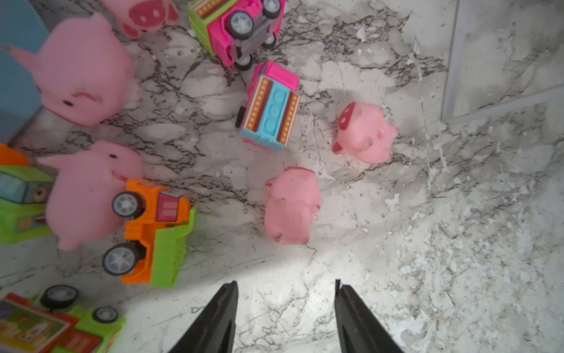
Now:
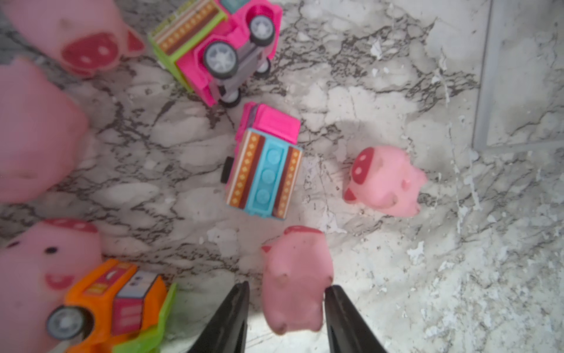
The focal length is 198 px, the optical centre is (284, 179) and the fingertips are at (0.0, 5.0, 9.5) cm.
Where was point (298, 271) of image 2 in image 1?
[294, 197]
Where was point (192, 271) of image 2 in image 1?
[210, 198]
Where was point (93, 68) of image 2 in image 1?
[146, 27]
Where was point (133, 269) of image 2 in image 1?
[166, 186]
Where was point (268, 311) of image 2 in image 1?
[268, 226]
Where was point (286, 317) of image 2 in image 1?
[282, 230]
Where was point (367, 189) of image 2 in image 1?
[349, 133]
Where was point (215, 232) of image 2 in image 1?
[228, 168]
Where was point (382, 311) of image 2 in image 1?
[363, 248]
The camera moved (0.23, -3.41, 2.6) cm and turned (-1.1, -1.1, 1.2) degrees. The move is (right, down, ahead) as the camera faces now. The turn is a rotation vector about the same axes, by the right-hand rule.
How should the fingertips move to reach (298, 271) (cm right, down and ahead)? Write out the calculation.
Match in image 1: (294, 197)
Lens distortion: small
Without the rotation = (294, 197) rotated by (1.1, 1.1, -1.2) degrees = (298, 193)
Parallax in y = 193 - 271 = -78 px
Pixels from centre = 193 - 179 = 14 px
Depth = (focal length * move down - pixels from centre * move ahead) / parallax = (198 * (-3.41) - 14 * 2.6) / (-78) = (-675.18 - 36.4) / (-78) = -711.58 / (-78) = 9.1 cm
Right of the camera ≈ 0.6 cm
Down from the camera ≈ 4.0 cm
Offset = (right, down, depth) - fingertips = (0.6, 4.0, 9.1) - (0.0, 5.0, 9.5) = (0.6, -1.0, -0.4) cm
Between the fingers? maybe
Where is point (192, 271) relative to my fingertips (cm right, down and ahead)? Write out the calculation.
Match in image 1: (210, 198)
Lens distortion: small
Without the rotation = (210, 198) rotated by (1.1, 1.1, -1.2) degrees = (215, 196)
Parallax in y = 196 - 271 = -75 px
Pixels from centre = 196 - 179 = 17 px
Depth = (focal length * move down - pixels from centre * move ahead) / parallax = (198 * (-3.41) - 17 * 2.6) / (-75) = (-675.18 - 44.2) / (-75) = -719.38 / (-75) = 9.6 cm
Right of the camera ≈ -4.5 cm
Down from the camera ≈ 4.2 cm
Offset = (right, down, depth) - fingertips = (-4.5, 4.2, 9.6) - (0.0, 5.0, 9.5) = (-4.5, -0.8, 0.1) cm
Between the fingers? maybe
